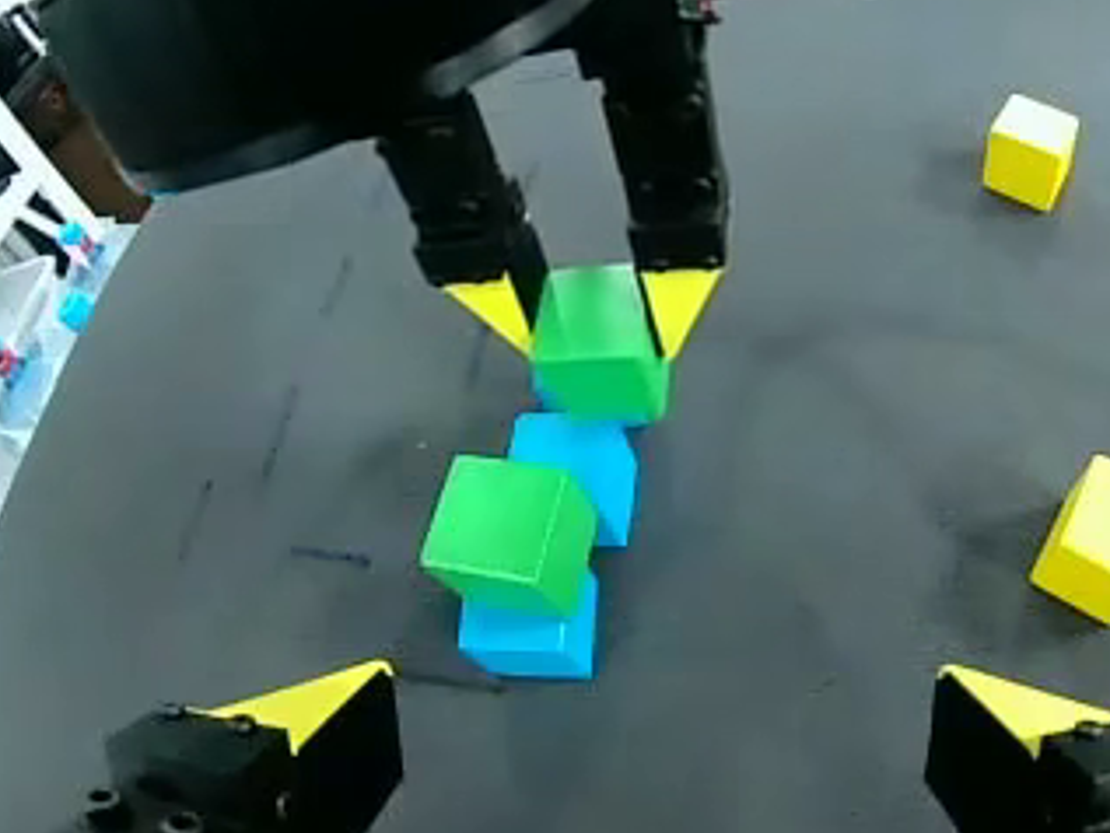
**In this frame rotated by 180 degrees, is the green cube at <600, 365> to the right or left of the placed yellow cube at <1034, 138>?
1. right 2. left**
1

**Turn the photo upside down with a half-turn. Is the placed yellow cube at <1034, 138> then to the right or left of the green cube at <600, 365>?
1. right 2. left**
2

